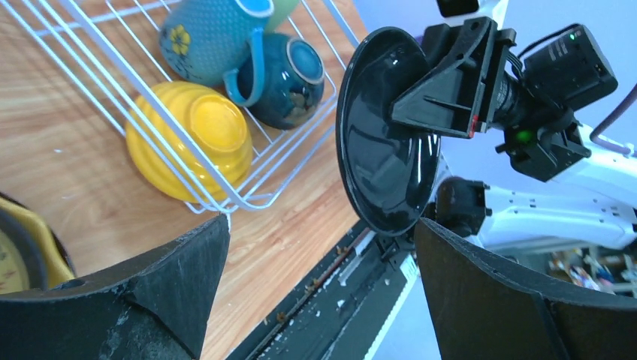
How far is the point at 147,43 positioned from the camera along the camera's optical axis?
0.347 m

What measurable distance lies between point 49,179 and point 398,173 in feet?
0.913

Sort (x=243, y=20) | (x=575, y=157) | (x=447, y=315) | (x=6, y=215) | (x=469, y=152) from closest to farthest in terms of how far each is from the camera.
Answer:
(x=447, y=315) → (x=6, y=215) → (x=243, y=20) → (x=575, y=157) → (x=469, y=152)

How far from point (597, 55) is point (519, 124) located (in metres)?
0.096

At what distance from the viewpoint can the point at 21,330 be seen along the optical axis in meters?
0.049

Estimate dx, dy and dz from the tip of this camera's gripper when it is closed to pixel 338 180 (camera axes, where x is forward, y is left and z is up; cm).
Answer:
(36.0, -2.3, 2.2)

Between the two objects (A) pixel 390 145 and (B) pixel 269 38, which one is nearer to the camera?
(A) pixel 390 145

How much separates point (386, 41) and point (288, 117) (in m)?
0.191

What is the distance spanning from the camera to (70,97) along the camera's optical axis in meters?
0.281

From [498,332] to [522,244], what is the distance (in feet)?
2.142

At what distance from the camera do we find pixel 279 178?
425mm

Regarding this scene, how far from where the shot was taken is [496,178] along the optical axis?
0.798 meters

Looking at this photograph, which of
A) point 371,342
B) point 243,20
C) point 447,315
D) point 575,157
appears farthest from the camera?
point 371,342

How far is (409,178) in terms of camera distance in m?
0.271

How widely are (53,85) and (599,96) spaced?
0.492 m

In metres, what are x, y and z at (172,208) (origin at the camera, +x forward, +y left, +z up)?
(0.317, 0.149, -0.024)

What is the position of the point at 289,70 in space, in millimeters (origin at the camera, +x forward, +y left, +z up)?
(360, 39, 126)

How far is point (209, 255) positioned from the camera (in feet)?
0.400

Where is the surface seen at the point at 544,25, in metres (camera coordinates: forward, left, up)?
(0.623, -0.427, 0.308)

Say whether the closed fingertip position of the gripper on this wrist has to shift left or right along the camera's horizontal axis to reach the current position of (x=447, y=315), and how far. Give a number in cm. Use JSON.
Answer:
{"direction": "right", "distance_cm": 4.3}

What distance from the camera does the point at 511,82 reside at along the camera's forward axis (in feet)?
1.020

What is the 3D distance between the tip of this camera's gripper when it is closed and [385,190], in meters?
0.109

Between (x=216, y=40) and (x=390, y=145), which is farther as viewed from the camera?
(x=216, y=40)

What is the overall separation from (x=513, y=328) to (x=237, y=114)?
0.286 metres

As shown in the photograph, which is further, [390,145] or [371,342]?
[371,342]

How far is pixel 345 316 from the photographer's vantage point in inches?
17.20

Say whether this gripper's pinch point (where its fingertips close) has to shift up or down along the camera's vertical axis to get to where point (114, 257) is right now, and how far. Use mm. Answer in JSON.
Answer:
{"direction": "down", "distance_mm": 45}
